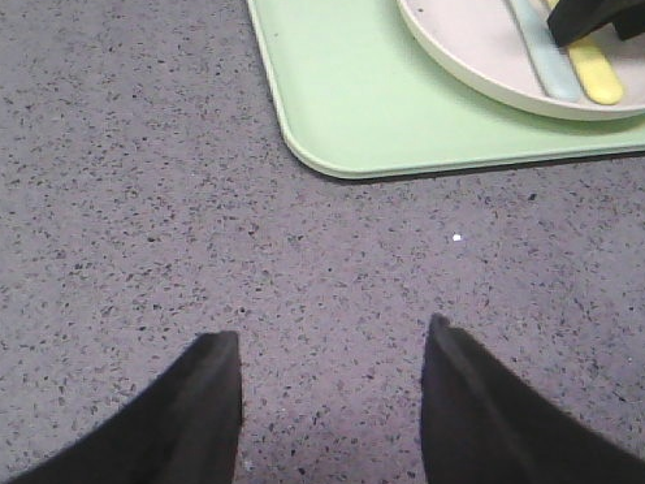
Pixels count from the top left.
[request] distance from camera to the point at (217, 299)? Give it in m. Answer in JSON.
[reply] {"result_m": 0.273}
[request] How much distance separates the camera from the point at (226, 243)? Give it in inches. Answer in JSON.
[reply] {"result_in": 11.4}
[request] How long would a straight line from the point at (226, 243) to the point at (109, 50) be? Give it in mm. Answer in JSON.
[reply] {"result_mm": 141}
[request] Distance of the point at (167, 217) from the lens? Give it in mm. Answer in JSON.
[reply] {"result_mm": 292}
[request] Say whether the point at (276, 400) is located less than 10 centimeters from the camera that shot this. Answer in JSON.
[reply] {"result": false}
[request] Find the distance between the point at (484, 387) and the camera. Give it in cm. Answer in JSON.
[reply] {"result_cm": 9.2}
